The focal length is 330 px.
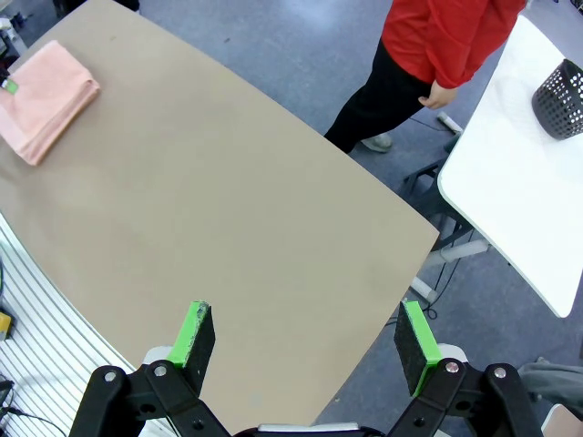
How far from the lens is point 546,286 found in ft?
2.305

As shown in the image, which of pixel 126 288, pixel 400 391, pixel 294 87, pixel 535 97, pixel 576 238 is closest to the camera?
pixel 126 288

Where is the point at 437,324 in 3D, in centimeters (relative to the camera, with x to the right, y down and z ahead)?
(76.4, 52.7, 156.8)

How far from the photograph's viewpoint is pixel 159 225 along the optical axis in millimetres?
592

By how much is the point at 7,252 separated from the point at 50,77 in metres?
0.470

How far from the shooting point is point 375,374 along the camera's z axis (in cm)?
148.3

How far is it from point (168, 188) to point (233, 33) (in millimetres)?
1610

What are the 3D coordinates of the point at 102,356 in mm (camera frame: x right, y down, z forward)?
(-443, 307, 636)

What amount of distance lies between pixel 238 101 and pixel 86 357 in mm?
691

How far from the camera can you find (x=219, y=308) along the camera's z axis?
57.4 cm

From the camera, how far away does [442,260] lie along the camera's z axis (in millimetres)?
1248

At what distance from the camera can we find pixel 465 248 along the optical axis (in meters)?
1.052

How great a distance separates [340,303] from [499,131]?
2.242 feet

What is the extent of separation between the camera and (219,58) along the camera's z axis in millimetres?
1712

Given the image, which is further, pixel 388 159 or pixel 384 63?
pixel 388 159

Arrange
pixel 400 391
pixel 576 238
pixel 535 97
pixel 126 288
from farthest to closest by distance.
pixel 400 391 > pixel 535 97 > pixel 576 238 > pixel 126 288

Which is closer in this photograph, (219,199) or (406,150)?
(219,199)

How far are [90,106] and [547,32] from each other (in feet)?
12.400

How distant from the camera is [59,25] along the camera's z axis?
66.7 cm

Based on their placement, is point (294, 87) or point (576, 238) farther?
point (294, 87)

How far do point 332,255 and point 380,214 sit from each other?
0.442 feet

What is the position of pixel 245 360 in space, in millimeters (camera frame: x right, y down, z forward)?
(-85, 247, 558)

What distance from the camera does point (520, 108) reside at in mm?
841
